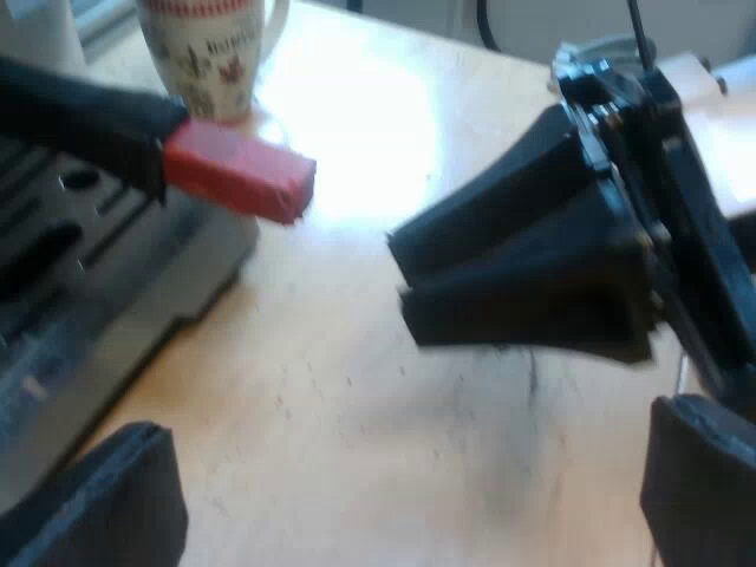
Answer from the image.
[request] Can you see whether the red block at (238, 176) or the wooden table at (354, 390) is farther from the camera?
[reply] The wooden table
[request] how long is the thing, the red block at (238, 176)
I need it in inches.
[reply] 1.9 inches
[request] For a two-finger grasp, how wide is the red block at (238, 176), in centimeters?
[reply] 2.4 centimeters
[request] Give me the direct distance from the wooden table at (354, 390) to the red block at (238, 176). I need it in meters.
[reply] 0.161 meters
